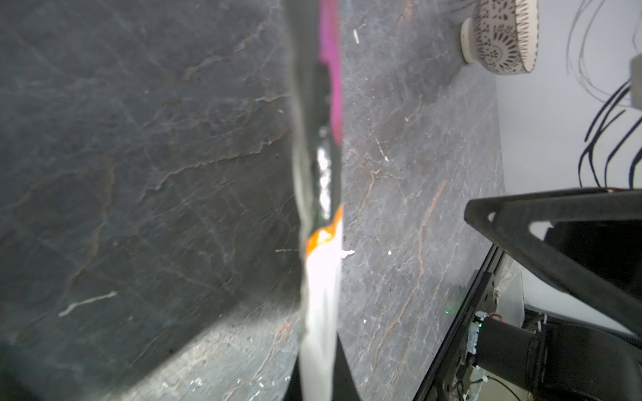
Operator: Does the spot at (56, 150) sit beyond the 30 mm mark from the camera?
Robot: yes
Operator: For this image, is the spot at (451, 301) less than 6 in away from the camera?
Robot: no
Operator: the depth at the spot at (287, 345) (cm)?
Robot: 13.8 cm
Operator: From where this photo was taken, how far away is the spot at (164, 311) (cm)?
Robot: 9.8 cm
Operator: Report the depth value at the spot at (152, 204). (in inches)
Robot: 3.7 in
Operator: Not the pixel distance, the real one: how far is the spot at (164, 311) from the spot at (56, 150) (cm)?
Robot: 6.9 cm
